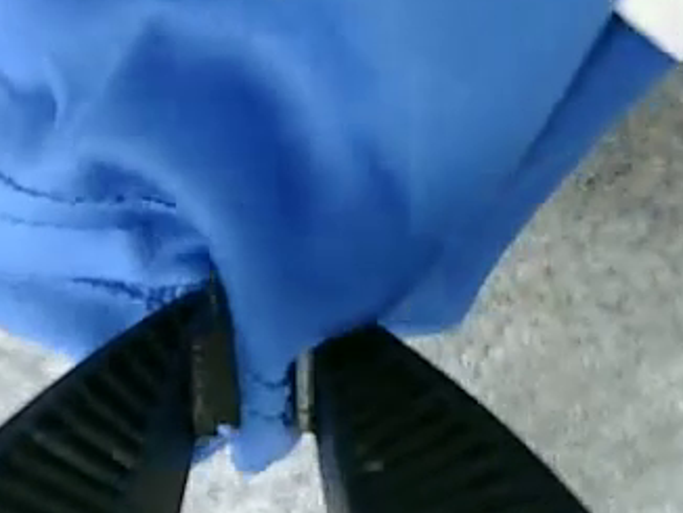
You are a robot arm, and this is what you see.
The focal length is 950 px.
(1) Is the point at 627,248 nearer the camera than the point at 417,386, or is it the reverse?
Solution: the point at 417,386
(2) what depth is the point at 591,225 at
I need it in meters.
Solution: about 0.172 metres
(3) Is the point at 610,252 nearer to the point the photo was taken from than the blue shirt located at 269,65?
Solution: no
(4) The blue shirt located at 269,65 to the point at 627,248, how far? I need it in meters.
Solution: about 0.083 metres
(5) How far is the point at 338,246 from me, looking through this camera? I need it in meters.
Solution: about 0.132 metres
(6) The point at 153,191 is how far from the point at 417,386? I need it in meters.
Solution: about 0.047 metres
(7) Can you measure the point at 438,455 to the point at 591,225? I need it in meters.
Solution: about 0.083 metres
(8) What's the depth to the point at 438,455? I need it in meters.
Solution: about 0.101 metres
